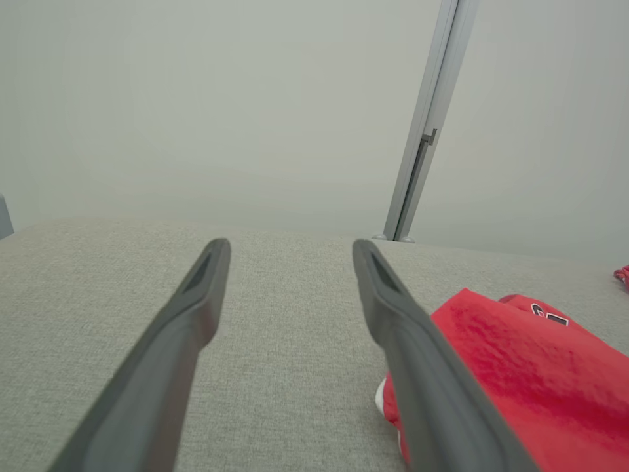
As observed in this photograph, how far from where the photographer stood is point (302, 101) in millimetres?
678

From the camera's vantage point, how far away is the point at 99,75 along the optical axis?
0.652 m

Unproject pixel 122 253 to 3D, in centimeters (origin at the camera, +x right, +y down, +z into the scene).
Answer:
(-23.1, 2.1, 37.6)

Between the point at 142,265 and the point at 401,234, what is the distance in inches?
24.48

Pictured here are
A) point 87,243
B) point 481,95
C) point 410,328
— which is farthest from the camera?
point 481,95

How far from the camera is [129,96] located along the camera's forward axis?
26.50 inches

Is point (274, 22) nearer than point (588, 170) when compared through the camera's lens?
Yes

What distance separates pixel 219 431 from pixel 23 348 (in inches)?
6.81

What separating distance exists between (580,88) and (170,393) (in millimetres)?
908

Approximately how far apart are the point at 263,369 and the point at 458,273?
28.7cm

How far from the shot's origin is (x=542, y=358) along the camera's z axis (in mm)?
224

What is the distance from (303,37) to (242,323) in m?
0.579

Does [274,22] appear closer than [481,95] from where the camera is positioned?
Yes

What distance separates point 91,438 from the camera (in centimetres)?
5.1

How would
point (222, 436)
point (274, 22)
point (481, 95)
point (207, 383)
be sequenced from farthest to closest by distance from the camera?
1. point (481, 95)
2. point (274, 22)
3. point (207, 383)
4. point (222, 436)

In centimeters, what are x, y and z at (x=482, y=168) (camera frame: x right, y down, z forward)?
(38.6, -15.5, 75.2)

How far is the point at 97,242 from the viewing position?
1.303 ft

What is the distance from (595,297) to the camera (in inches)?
16.44

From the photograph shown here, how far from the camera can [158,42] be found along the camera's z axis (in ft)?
2.050

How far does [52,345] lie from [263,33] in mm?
627

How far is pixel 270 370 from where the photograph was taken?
24.9 centimetres

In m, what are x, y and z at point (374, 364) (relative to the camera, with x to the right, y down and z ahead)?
(0.049, 0.105, 0.268)
